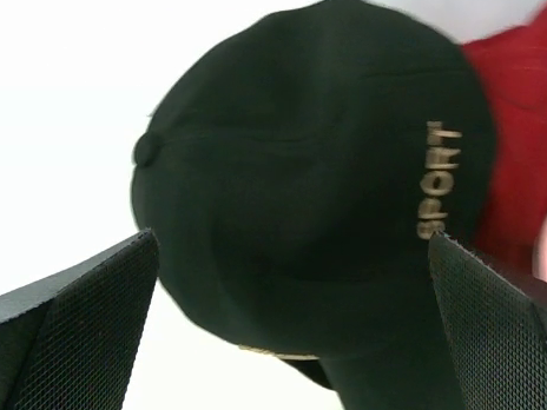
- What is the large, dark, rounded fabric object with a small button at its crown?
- The object is a cap.
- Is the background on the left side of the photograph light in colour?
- Yes, the background on the left side is light in colour.
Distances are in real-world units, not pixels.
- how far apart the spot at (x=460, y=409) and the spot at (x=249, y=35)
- 20.8 cm
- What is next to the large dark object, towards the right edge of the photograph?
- A red object
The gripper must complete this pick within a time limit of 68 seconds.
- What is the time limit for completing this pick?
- The time limit for completing this pick is 68 seconds.
